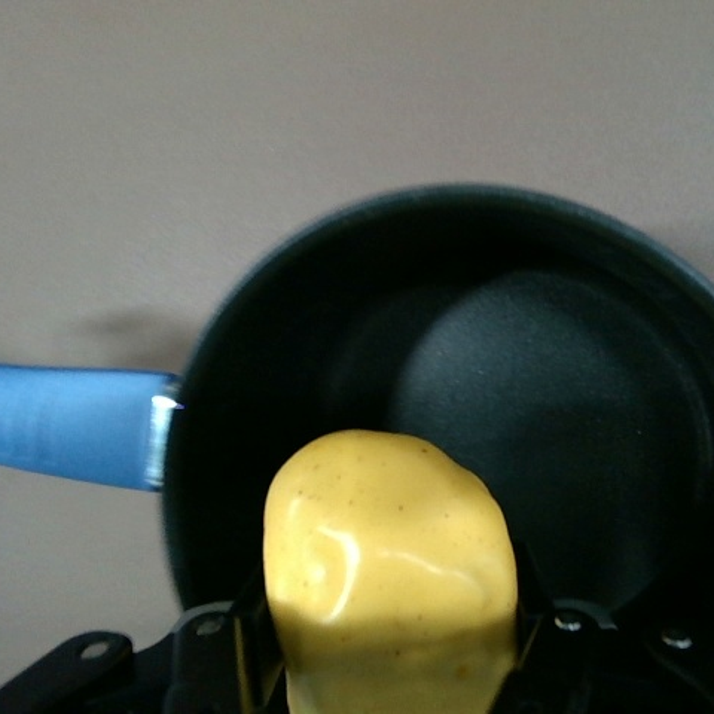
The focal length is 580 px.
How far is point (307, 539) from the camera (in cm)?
12.3
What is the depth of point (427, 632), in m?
0.12
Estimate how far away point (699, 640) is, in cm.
10.4
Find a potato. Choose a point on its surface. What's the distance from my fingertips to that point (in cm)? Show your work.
Where the fingertips would meet: pixel (401, 569), depth ≈ 16.4 cm
Potato: pixel (391, 558), depth ≈ 11.9 cm
Ahead = object depth - fingertip depth = 11.9 - 16.4 = -4.5 cm
Right of the fingertips ≈ 0.1 cm
Down from the fingertips ≈ -1.8 cm
Total distance = sqrt(ahead^2 + right^2 + down^2) = sqrt((-4.5)^2 + 0.1^2 + (-1.8)^2) = 4.8 cm
